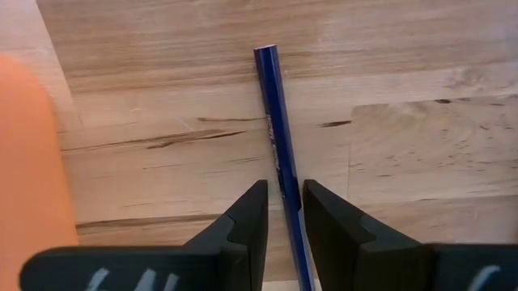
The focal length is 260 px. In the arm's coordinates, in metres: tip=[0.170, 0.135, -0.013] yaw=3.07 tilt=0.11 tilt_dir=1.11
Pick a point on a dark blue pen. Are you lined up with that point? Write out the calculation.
Dark blue pen: pixel (275, 130)
Spot straight below the gripper: (289, 191)
Gap right in the image ~ -0.006 m
Gap up in the image ~ 0.028 m
Image right, in the arm's axes = (cos(yaw), sin(yaw)) = (cos(3.07), sin(3.07)) = (-0.997, 0.072)
Image up, in the arm's axes = (-sin(yaw), cos(yaw)) = (-0.072, -0.997)
Move = gap right * image right + gap up * image up = -0.006 * (-0.997, 0.072) + 0.028 * (-0.072, -0.997) = (0.004, -0.028) m
New position = tip + move = (0.170, 0.135) + (0.004, -0.028) = (0.174, 0.107) m
Length of the move = sqrt(0.004**2 + (-0.028)**2) = 0.028 m
Lined up (within 0.02 m)? 0.028 >= 0.02, so no
